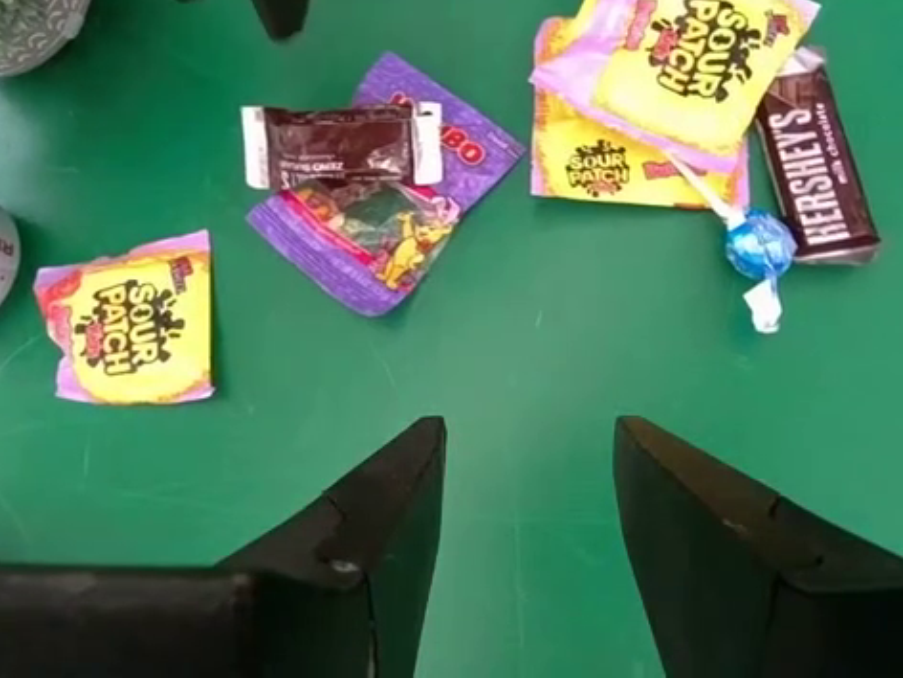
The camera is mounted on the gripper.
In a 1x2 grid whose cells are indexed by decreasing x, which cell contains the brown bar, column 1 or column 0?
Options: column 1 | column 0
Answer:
column 0
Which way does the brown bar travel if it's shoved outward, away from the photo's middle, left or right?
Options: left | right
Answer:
right
